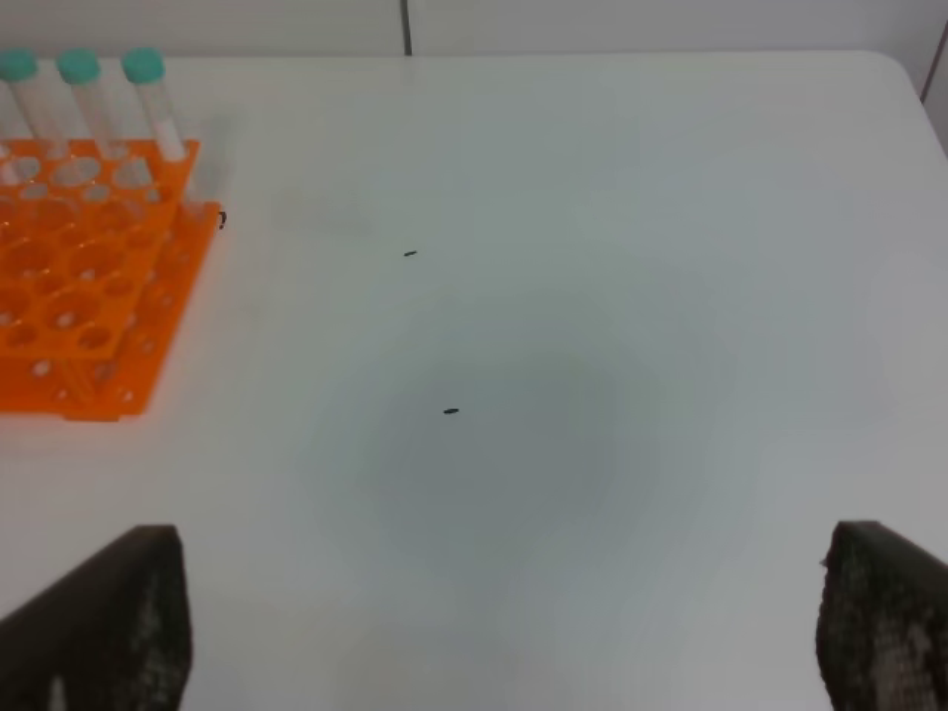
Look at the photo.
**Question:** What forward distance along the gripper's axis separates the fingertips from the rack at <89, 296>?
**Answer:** 333 millimeters

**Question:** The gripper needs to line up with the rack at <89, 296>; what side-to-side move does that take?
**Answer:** 195 millimeters left

